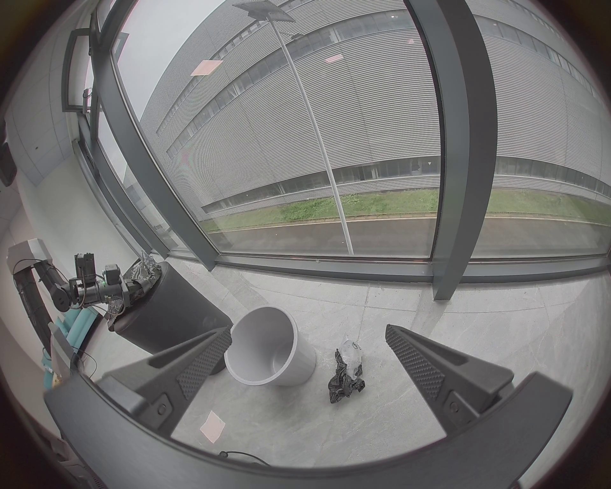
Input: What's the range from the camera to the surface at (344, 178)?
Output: The surface at (344, 178) sits about 515 mm away.
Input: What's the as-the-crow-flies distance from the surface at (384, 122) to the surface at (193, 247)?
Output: roughly 1282 mm
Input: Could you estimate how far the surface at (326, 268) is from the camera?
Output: Close to 754 mm.
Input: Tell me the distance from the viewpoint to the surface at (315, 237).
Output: The surface at (315, 237) sits about 748 mm away.
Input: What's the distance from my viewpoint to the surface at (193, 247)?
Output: Roughly 1049 mm.
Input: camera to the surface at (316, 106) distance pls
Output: About 386 mm.
